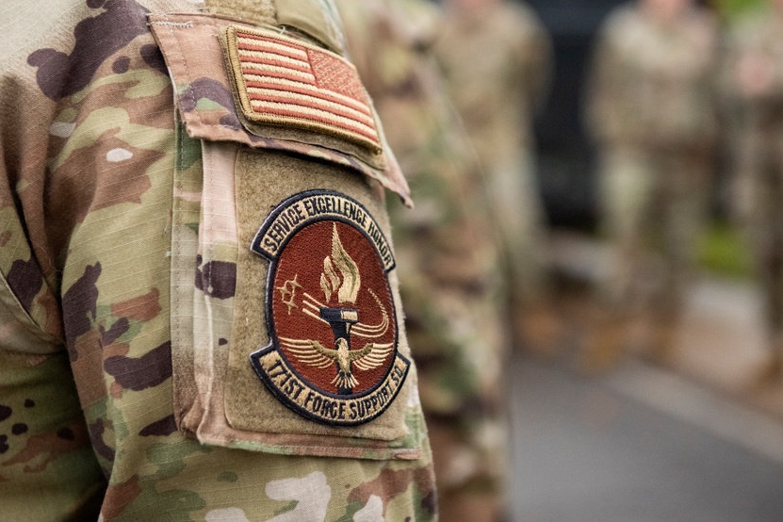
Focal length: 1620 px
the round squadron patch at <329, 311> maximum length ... 11 centimetres
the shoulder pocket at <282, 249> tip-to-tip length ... 20 centimetres
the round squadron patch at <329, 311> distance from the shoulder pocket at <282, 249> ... 4 centimetres
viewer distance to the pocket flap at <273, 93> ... 78 centimetres
